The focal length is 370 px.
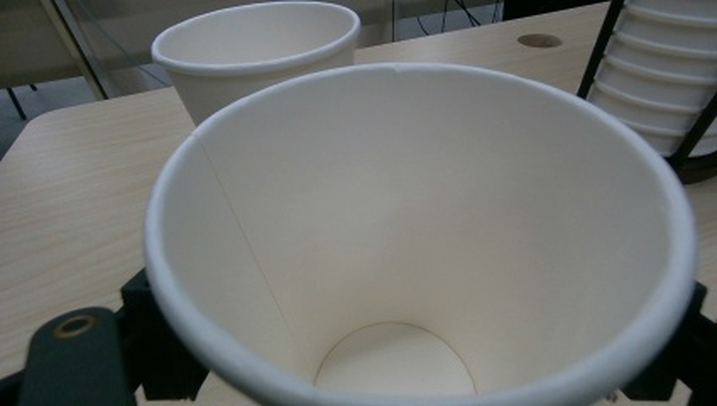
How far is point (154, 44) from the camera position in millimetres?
147

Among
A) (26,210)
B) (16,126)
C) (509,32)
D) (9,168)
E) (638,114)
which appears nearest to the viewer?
(638,114)

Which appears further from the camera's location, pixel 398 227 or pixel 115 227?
pixel 115 227

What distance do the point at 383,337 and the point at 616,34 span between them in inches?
8.55

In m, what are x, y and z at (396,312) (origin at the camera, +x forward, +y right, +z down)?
(0.155, 0.016, 0.046)

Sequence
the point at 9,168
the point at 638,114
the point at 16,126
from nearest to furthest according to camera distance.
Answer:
the point at 638,114 → the point at 9,168 → the point at 16,126

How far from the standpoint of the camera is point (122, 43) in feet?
3.83

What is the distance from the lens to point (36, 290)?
19.5 centimetres

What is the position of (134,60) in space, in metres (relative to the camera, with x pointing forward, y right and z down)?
(1.206, -0.742, -0.475)

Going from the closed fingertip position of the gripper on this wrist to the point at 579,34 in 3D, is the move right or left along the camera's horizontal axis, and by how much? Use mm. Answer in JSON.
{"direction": "right", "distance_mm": 257}

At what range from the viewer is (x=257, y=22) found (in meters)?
0.19

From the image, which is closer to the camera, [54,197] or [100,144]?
[54,197]

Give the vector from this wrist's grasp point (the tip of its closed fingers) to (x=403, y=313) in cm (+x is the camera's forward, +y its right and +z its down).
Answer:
(4.2, 0.9, 3.9)

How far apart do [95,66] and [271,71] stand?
1.37 m

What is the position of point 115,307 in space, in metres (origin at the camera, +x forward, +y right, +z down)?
(0.183, -0.122, 0.052)

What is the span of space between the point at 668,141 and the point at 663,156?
0.01 m

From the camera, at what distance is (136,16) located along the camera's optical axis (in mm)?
1152

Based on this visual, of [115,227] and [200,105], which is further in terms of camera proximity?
[115,227]

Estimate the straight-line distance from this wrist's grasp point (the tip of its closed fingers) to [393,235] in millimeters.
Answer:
15

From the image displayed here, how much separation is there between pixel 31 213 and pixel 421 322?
0.26 m

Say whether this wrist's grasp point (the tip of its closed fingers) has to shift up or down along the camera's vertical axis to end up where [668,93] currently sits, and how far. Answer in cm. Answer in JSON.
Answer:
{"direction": "up", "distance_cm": 6.9}

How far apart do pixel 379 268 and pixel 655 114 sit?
0.647ft

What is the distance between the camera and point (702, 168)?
222 millimetres

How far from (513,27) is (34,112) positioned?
1.92 metres

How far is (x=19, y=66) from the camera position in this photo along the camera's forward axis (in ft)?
3.62

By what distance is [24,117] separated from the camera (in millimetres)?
1503

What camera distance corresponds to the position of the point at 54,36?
1.08 metres
